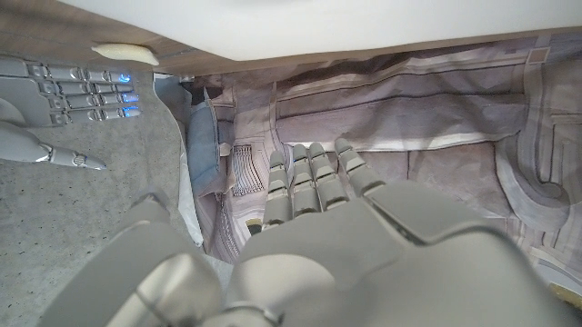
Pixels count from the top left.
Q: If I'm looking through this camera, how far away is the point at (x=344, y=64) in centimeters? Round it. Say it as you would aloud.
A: fifty-four centimetres
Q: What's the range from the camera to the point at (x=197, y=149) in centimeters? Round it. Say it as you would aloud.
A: ninety-two centimetres
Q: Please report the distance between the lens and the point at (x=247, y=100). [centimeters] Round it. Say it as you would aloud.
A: seventy centimetres
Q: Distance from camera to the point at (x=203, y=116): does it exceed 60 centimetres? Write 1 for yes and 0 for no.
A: 1
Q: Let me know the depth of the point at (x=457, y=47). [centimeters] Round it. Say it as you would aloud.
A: forty-three centimetres
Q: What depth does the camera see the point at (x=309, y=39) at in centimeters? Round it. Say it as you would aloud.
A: thirty-six centimetres
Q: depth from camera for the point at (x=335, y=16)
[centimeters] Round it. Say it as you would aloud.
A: twenty-seven centimetres
